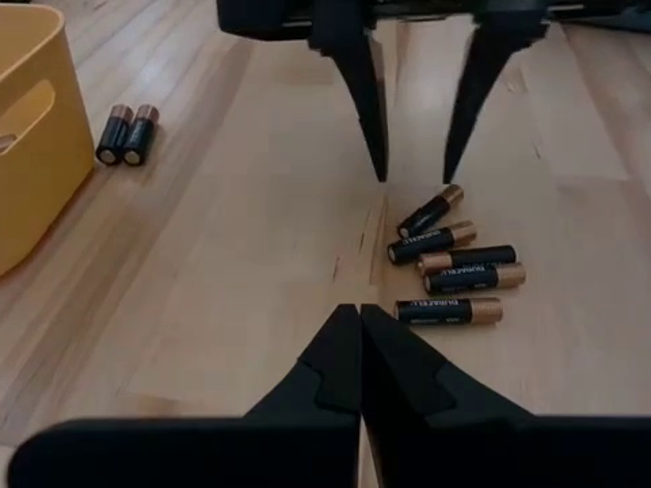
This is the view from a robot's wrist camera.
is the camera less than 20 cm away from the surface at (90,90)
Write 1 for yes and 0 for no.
0
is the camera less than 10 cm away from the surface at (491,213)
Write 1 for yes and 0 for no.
0
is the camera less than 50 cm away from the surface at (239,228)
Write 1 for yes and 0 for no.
1
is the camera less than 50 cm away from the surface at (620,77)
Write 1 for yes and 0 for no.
1
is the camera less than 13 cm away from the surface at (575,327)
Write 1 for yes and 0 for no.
0
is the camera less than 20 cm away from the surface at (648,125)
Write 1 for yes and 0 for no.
0
